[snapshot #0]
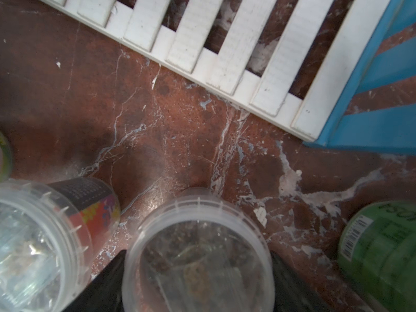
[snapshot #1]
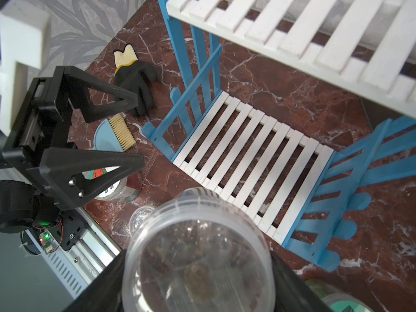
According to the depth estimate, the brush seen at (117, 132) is 457 mm from the camera.
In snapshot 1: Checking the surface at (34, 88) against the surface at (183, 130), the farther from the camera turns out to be the surface at (183, 130).
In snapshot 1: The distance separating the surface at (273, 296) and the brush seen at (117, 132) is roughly 484 mm.
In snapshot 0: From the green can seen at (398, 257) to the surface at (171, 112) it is 167 mm.
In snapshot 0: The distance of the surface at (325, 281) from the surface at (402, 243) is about 64 mm.
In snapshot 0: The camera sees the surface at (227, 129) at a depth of 138 mm.
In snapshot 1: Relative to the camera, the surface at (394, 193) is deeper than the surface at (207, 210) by 289 mm.
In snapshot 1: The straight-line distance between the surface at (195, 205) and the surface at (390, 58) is 173 mm.
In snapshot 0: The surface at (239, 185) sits 142 mm from the camera.
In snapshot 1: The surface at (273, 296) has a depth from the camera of 72 mm.
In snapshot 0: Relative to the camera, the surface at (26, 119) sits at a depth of 130 mm.
